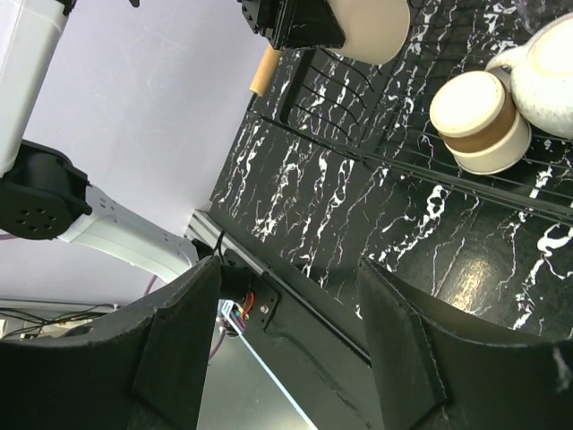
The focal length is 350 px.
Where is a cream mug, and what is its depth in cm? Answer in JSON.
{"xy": [540, 64], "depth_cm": 28.5}
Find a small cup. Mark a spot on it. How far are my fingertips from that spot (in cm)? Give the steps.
Where the fingertips would meet: pixel (285, 264), depth: about 14.9 cm
Small cup: pixel (476, 118), depth: about 31.0 cm
Ahead = object depth - fingertip depth = 31.0 - 14.9 = 16.1 cm
Right of the fingertips: about 16.8 cm
Down from the fingertips: about -10.9 cm
Distance = sqrt(ahead^2 + right^2 + down^2) = sqrt(16.1^2 + 16.8^2 + (-10.9)^2) = 25.7 cm
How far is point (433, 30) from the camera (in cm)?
50.0
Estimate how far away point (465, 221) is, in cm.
40.5
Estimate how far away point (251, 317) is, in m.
0.629
